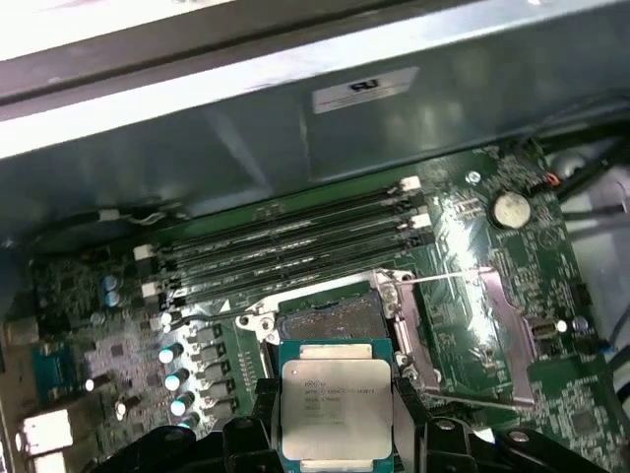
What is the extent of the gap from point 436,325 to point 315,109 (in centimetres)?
14.8

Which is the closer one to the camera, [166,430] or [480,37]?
[480,37]

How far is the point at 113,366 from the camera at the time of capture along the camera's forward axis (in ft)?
0.721

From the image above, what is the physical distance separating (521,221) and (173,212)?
192mm

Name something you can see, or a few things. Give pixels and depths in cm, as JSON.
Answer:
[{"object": "cpu cover", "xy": [514, 345], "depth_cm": 21.6}, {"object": "thin locking lever", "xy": [433, 278], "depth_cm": 22.0}]

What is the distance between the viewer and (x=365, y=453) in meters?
0.149

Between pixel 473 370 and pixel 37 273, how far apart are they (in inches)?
10.01

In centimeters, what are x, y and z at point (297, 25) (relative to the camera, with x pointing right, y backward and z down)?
(-0.3, -7.5, -4.2)

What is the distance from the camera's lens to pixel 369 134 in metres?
0.160

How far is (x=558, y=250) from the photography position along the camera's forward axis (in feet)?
0.721

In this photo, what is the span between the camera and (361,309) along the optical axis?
0.216 metres

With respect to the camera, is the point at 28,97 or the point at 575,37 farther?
the point at 575,37

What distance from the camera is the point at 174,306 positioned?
0.213m

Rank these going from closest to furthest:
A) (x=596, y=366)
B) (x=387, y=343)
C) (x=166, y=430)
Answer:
(x=166, y=430) → (x=387, y=343) → (x=596, y=366)

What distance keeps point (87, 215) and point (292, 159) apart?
0.096 metres

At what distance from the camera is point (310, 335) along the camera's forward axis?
8.48 inches

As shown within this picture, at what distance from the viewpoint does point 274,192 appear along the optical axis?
218 mm

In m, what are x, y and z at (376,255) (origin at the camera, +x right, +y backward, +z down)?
(0.036, -0.219, 0.008)
